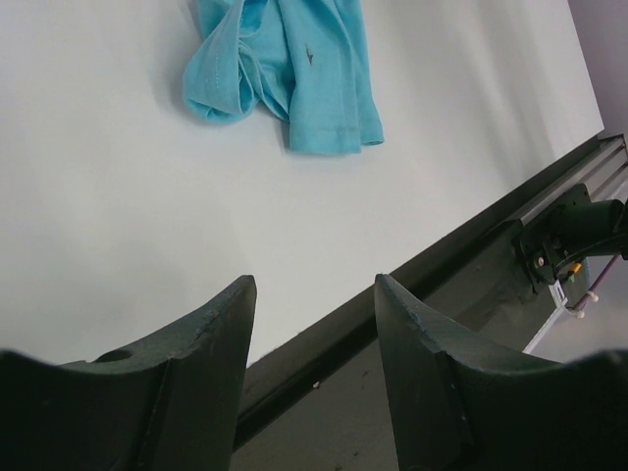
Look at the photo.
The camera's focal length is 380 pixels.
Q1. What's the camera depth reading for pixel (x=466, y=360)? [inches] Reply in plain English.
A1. The distance from the camera to pixel (x=466, y=360) is 2.7 inches.

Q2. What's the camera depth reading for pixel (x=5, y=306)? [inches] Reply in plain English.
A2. The distance from the camera to pixel (x=5, y=306) is 6.7 inches.

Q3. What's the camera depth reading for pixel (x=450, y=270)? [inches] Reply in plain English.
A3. The distance from the camera to pixel (x=450, y=270) is 14.0 inches.

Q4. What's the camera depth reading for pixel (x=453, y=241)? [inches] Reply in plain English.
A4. The distance from the camera to pixel (x=453, y=241) is 14.5 inches.

